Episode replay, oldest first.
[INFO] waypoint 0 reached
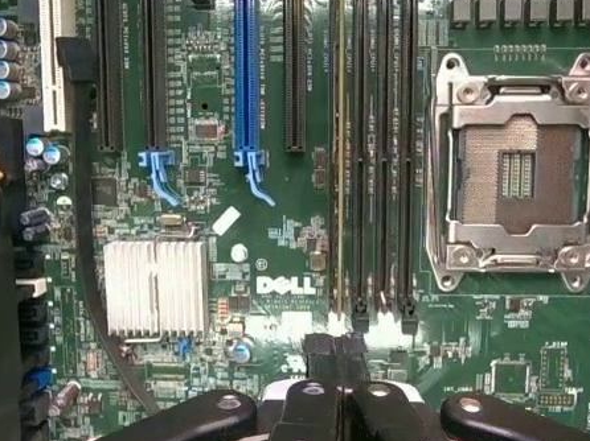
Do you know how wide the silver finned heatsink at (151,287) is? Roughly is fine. About 46 mm.
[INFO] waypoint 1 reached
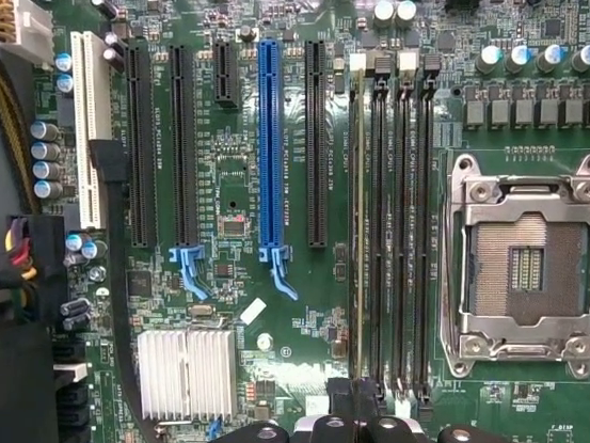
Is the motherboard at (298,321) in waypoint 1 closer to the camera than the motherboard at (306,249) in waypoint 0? Yes.
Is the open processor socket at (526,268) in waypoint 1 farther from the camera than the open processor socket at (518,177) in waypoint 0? No.
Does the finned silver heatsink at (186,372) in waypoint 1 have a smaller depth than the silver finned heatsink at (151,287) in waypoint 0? Yes.
